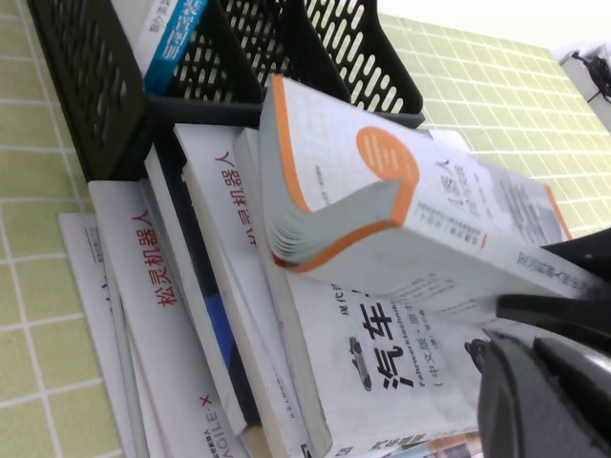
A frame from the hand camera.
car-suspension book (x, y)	(401, 363)
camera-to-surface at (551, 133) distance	89.8cm
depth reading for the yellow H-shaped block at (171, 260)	not in frame
